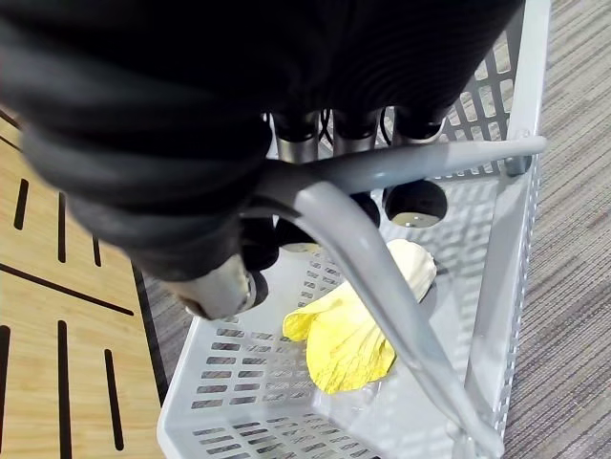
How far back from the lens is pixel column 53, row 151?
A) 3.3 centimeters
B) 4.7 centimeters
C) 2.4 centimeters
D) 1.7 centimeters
B

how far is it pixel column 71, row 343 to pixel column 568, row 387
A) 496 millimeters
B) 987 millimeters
B

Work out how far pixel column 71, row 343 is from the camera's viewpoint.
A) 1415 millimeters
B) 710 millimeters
B

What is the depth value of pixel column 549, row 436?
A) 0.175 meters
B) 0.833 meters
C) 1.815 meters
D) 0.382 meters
D

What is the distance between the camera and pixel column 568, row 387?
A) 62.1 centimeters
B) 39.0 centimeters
B

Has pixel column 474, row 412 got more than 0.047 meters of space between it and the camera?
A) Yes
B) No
A

